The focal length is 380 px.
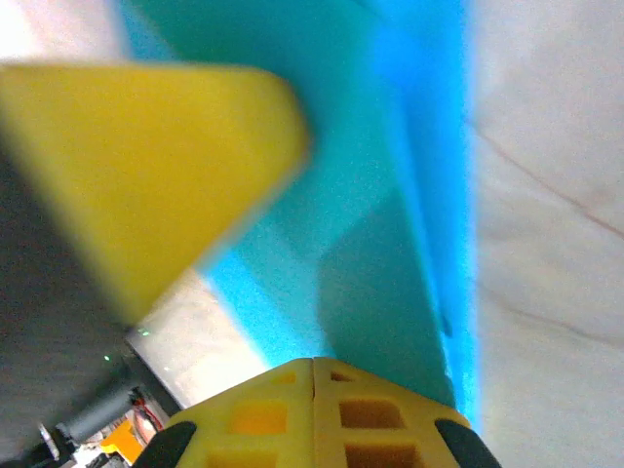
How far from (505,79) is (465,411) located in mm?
56

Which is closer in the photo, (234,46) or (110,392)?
(234,46)

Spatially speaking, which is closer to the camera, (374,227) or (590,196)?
(590,196)

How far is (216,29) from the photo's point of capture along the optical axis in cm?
7.5

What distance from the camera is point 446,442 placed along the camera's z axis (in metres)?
0.056

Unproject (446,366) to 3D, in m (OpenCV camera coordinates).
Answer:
(0.024, 0.023, 0.067)

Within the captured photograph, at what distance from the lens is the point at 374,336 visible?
77mm

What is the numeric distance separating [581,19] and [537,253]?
2.6 centimetres

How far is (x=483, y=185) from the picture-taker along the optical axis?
4.9 centimetres

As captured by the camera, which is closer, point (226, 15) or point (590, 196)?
point (590, 196)

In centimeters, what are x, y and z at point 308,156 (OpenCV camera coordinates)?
(0.0, -1.4, 7.0)

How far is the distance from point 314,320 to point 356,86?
0.054 meters

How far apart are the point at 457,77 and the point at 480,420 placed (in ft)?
0.188

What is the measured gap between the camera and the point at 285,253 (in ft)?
0.292

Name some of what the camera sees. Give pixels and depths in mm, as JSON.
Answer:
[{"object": "paper", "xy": [390, 244], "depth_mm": 64}]

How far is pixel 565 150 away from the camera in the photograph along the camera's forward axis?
4.1 centimetres

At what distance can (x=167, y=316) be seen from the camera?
200 millimetres

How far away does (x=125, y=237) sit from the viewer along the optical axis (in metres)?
0.043
